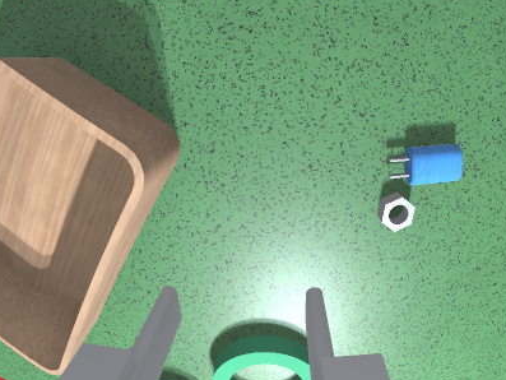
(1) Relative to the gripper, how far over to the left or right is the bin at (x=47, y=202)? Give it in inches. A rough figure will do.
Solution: Left by 8 in
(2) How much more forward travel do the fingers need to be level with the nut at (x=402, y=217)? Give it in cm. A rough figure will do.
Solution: Approx. 15 cm
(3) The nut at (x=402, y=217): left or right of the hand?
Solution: Right
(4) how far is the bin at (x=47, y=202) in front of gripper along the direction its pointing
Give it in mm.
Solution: Approx. 147 mm
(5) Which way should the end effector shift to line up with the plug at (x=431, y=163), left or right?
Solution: Right
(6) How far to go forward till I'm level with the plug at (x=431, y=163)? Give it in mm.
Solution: Approx. 132 mm
